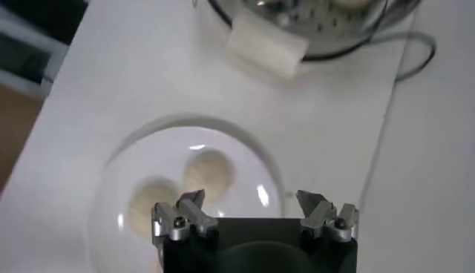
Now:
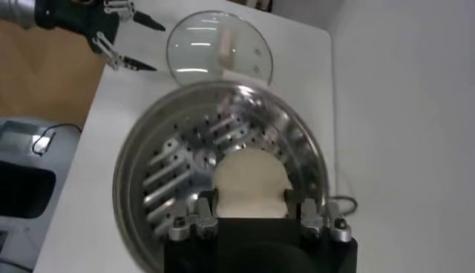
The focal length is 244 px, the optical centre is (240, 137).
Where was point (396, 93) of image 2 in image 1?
out of view
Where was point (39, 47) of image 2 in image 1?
out of view
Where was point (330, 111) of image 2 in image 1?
out of view
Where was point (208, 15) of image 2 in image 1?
out of view
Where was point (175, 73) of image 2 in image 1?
out of view
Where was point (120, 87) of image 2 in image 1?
out of view
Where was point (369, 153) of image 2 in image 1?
out of view
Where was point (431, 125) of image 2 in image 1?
out of view
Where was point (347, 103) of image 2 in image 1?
out of view
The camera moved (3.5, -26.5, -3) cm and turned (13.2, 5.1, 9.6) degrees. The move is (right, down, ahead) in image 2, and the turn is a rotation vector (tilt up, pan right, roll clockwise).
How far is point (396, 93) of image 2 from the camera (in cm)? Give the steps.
Same point in image 1: out of view, so can't triangulate
Depth ≈ 48.2 cm
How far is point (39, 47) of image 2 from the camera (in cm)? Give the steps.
Same point in image 1: out of view, so can't triangulate
Depth ≈ 126.1 cm
